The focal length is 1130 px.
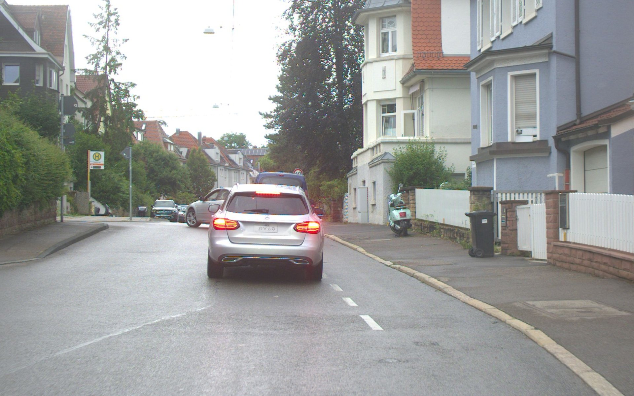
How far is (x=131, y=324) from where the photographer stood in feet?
38.4

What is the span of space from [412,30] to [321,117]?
9962mm

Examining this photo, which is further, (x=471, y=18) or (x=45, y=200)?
(x=471, y=18)

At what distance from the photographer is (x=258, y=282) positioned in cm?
1659

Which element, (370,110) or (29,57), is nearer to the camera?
(370,110)

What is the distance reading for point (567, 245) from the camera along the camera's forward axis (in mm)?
19054

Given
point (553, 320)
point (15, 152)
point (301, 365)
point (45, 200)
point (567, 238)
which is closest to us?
point (301, 365)

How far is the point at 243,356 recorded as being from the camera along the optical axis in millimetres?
9791

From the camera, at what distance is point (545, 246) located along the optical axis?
20.9 metres

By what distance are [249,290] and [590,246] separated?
5.63 metres

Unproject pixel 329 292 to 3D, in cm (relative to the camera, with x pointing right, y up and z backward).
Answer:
(20, -136, -1566)

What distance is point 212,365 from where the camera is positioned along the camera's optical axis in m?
9.36

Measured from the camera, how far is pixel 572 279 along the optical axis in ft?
54.0

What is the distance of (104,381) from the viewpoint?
27.8 feet

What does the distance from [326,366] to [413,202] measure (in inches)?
881

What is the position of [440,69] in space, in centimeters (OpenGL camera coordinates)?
(444, 437, -4003)

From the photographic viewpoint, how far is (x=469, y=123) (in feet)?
134

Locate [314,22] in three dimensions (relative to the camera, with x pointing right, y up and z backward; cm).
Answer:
(0, 795, -5271)

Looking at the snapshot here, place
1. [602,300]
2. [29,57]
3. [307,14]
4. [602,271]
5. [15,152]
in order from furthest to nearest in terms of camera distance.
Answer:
[29,57], [307,14], [15,152], [602,271], [602,300]

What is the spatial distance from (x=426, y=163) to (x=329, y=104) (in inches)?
577

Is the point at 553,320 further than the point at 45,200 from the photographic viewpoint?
No

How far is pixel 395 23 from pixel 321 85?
968 cm

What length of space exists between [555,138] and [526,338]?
1577 cm
